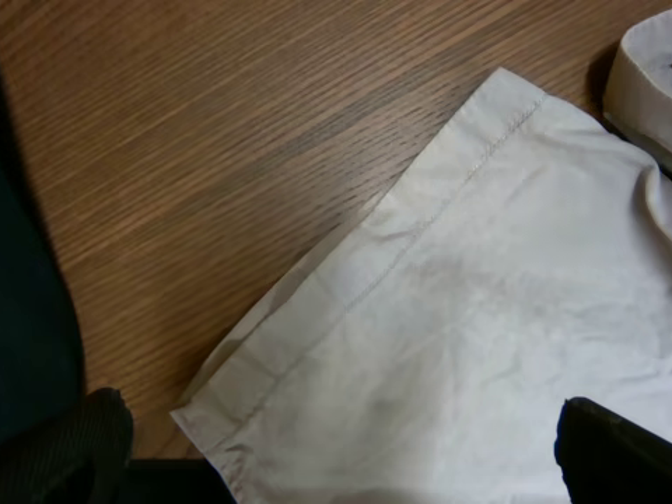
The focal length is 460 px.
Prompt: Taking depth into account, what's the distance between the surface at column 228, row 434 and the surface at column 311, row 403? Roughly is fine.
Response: about 5cm

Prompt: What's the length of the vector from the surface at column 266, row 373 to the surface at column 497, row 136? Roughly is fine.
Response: about 18cm

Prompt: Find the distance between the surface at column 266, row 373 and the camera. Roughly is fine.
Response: about 24cm

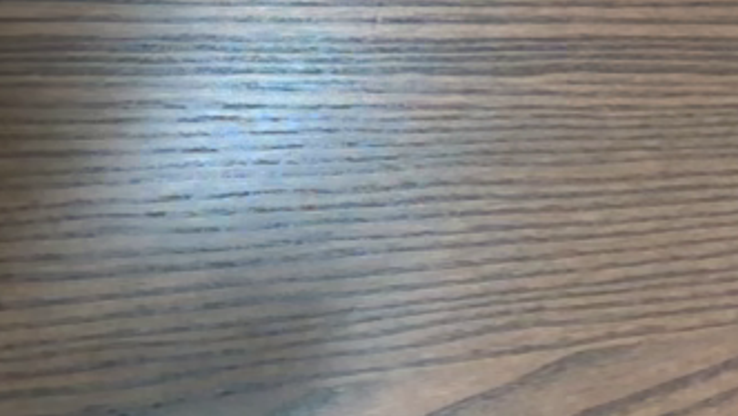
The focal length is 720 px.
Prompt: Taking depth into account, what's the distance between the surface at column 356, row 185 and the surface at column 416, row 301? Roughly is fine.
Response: about 4cm

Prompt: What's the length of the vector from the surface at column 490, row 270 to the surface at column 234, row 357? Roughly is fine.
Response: about 7cm

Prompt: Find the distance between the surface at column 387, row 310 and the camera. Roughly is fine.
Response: about 20cm

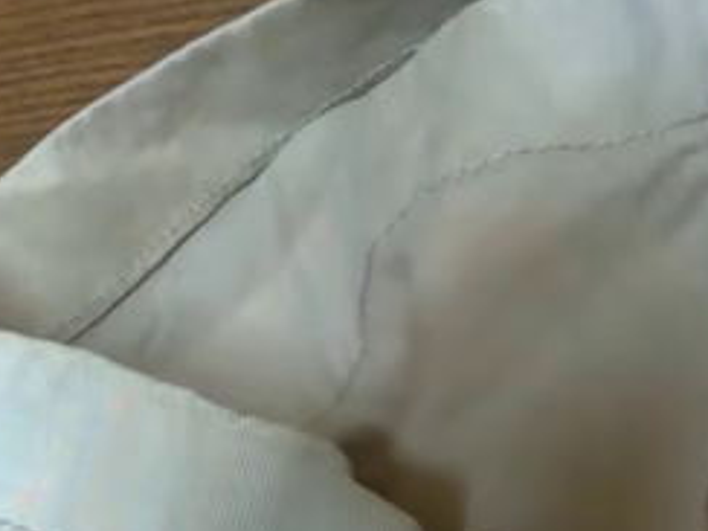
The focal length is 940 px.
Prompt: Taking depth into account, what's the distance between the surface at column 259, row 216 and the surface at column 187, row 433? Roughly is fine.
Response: about 4cm

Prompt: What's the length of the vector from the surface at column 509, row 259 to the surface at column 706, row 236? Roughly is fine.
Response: about 3cm

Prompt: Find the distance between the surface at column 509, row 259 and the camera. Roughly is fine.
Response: about 15cm

